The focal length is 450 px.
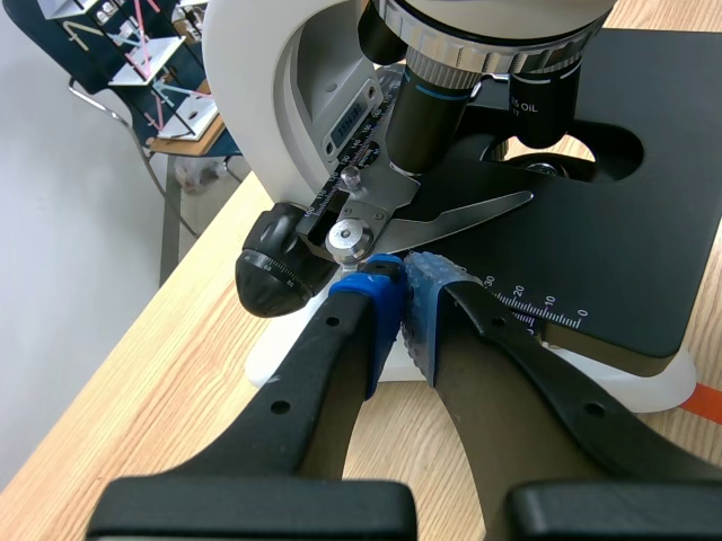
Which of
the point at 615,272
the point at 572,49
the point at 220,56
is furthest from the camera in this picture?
the point at 220,56

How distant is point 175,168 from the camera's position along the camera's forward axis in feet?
5.709

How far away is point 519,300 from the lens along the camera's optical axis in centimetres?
13.6

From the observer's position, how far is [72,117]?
121.4cm

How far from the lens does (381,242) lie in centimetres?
16.1

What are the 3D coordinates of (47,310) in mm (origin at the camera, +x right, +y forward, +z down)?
(-784, 1087, 79)

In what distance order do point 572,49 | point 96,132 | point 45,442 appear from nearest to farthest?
point 572,49
point 45,442
point 96,132

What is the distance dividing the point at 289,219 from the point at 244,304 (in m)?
0.053

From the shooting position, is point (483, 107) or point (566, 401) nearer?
point (566, 401)

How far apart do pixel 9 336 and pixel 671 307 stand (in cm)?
126.8

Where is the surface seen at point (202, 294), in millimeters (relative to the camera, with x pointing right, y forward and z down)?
(-157, 429, 16)

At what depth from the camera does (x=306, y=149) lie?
0.194 m

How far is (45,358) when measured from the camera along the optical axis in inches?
41.82

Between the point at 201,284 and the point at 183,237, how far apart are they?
48.77 inches

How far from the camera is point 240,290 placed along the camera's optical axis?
236 millimetres

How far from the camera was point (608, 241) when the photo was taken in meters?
0.137

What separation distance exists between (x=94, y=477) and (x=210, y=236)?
242 mm

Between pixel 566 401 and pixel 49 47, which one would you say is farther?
pixel 49 47

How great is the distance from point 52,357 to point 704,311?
127.8 cm

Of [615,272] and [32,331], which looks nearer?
[615,272]

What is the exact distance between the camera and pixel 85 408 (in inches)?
15.91

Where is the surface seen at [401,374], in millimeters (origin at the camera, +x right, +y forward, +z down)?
(24, 298, 65)

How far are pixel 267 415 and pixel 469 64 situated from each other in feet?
0.303
